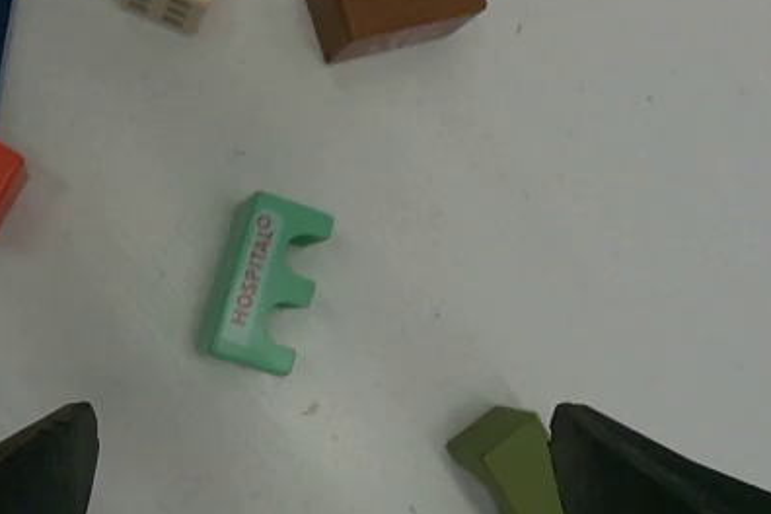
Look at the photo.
Turning the picture a quarter turn counterclockwise, is the olive block near (528, 483) then below or above the teal block near (265, 281)? -> Above.
Taking image rows numbered from the bottom, is the row of the olive block near (528, 483) minus the row of the teal block near (265, 281) negative or positive? -> Negative.
For someone behind the camera facing the same way, is the olive block near (528, 483) on their right-hand side? -> Yes.
